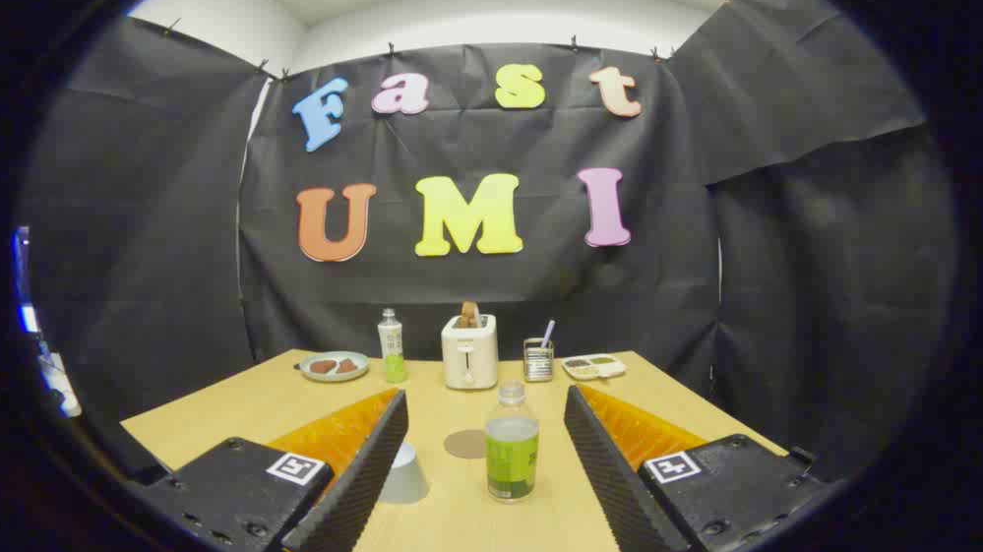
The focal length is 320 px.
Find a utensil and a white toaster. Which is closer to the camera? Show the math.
Utensil: pixel (548, 332), depth ≈ 81.3 cm
White toaster: pixel (469, 349), depth ≈ 68.2 cm
Depths: 68.2 < 81.3
Closer to the camera: white toaster
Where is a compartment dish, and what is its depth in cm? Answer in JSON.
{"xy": [595, 366], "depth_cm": 75.0}
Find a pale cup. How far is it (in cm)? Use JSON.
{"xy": [402, 475], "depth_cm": 27.1}
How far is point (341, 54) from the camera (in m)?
1.110
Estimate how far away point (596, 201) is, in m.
0.999
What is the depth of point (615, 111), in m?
1.027
